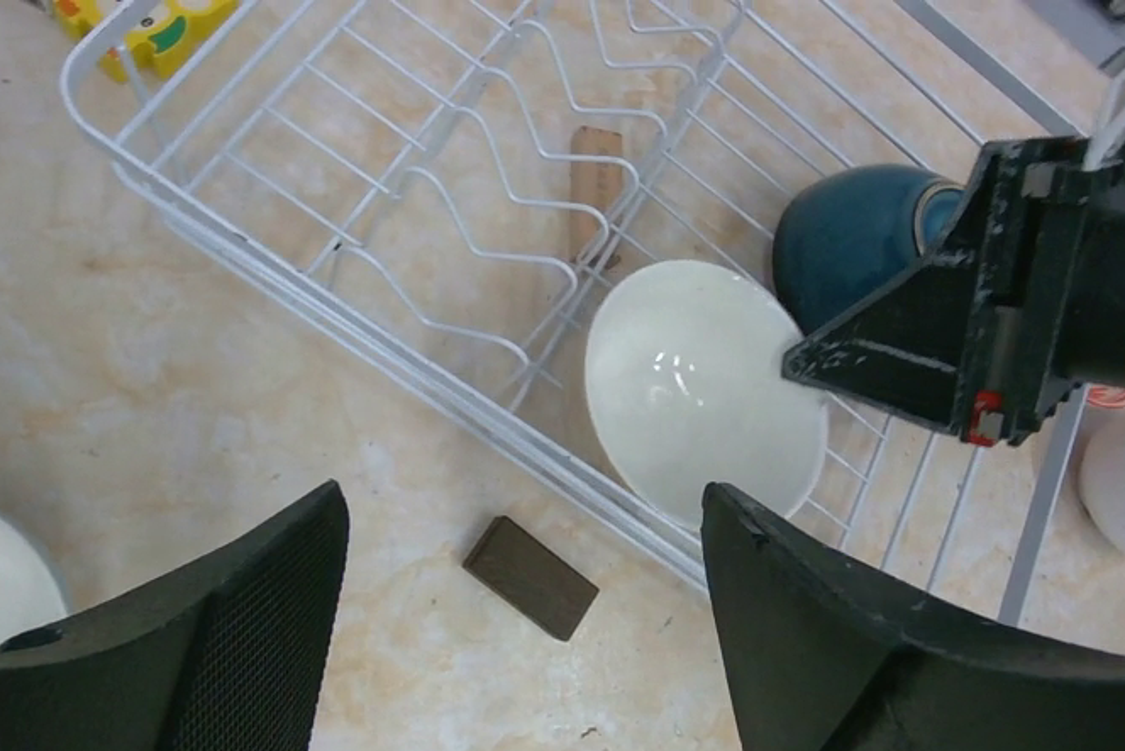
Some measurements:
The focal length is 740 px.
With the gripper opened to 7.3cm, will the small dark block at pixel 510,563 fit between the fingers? Yes.
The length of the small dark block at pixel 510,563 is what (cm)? 6.1cm.
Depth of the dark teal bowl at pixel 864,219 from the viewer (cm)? 36.2cm.
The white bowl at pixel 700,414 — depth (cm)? 33.1cm.
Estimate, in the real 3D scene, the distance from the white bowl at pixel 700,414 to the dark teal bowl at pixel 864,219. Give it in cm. 13.5cm.
